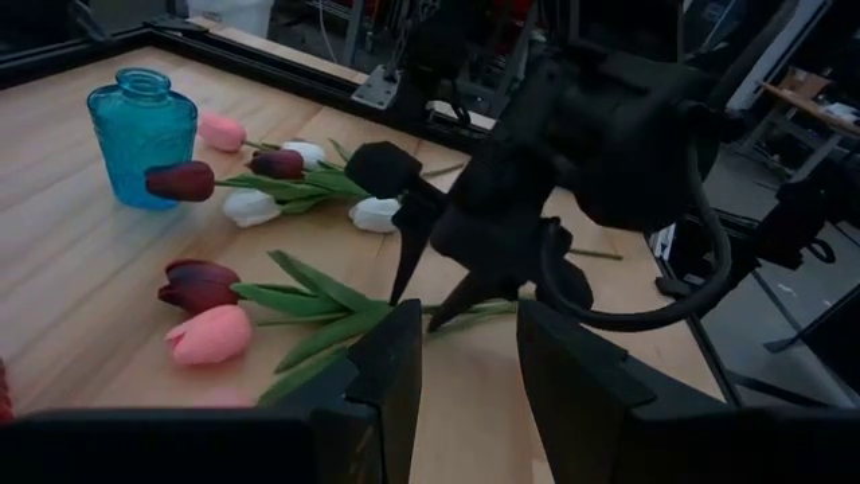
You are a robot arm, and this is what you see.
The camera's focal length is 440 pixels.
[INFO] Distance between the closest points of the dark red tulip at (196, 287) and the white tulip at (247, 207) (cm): 8.2
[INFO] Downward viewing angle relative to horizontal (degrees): 36
